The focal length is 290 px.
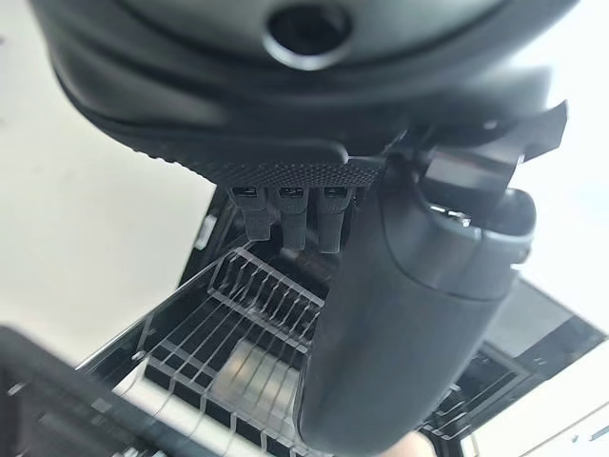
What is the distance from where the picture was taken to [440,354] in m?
0.063

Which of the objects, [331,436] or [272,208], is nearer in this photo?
[331,436]

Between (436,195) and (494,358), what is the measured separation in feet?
1.706

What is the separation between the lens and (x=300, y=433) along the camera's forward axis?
9.7 cm

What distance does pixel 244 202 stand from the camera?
135 mm

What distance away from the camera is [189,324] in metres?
0.444

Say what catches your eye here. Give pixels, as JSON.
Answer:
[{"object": "rack", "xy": [257, 315]}]

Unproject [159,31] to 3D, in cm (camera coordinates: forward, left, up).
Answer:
(4.0, 2.2, 2.9)

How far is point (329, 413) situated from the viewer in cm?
8.1

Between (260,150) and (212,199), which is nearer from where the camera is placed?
(260,150)

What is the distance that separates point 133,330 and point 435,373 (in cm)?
39.8

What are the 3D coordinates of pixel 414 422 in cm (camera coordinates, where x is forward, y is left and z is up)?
(7.7, -2.6, -4.8)

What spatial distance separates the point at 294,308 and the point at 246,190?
411mm

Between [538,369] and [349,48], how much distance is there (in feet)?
1.898

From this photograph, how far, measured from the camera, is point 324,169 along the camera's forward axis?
0.078m

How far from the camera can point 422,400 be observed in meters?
0.071

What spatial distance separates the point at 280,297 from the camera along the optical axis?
0.504 metres

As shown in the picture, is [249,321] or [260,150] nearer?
[260,150]
